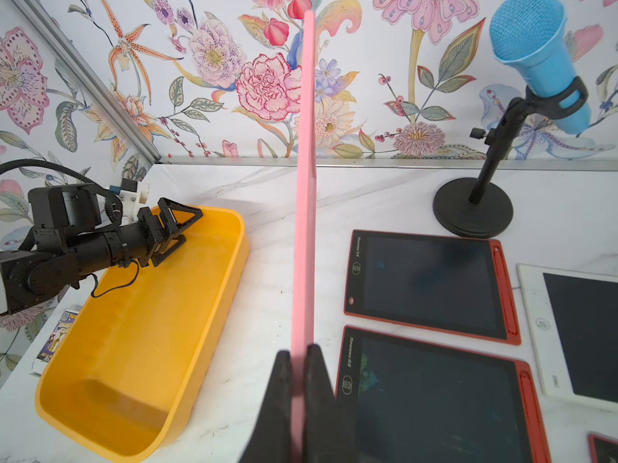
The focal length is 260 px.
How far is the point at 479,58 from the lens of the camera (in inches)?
15.75

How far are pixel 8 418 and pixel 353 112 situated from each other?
2.613 feet

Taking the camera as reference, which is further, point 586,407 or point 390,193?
point 390,193

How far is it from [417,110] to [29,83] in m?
0.767

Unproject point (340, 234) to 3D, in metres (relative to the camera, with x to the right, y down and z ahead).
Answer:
(0.055, 0.003, 0.488)

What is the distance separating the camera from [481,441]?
12.44 inches

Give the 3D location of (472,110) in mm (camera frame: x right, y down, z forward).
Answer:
(279, -195, 464)

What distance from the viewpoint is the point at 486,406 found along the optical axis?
330mm

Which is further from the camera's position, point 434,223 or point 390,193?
point 390,193

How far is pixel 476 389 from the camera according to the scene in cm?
34.0

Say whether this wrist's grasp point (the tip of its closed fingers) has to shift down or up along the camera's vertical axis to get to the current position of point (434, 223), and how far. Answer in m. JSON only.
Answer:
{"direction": "up", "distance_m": 0.062}

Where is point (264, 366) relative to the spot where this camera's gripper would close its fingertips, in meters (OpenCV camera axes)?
(-0.061, 0.140, 0.291)

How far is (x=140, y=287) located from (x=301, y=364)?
522mm

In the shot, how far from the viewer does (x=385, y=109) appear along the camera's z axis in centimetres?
49.1

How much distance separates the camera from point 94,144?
1.977 feet

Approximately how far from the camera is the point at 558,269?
396mm

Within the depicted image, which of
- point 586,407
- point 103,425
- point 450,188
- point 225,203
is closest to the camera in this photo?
point 586,407

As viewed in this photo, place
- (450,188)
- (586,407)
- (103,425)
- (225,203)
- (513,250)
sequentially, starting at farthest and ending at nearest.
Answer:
(225,203)
(450,188)
(513,250)
(103,425)
(586,407)

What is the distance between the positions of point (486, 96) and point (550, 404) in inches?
16.02

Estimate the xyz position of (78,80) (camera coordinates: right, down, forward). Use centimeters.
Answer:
(-53.8, -32.9, 55.2)

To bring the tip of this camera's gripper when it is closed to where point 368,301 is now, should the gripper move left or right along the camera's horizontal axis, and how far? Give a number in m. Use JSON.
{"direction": "right", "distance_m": 0.097}

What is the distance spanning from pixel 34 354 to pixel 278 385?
0.676m

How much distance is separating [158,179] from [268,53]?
0.446 m

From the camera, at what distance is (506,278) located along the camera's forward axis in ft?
1.313

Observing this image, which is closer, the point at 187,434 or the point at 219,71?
the point at 187,434

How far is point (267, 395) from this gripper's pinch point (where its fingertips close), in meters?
0.024

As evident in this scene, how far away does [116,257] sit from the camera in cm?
36.6
